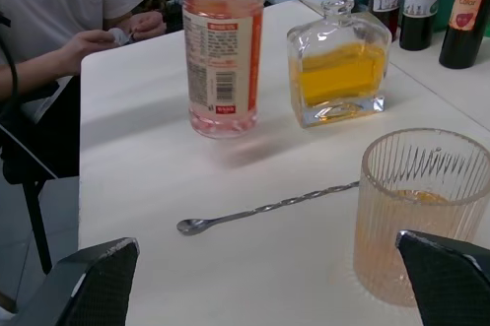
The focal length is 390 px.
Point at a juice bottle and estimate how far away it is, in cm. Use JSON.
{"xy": [222, 14], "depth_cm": 32.0}
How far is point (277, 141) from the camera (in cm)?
39.9
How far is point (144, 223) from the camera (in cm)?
34.3
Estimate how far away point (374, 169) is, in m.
0.238
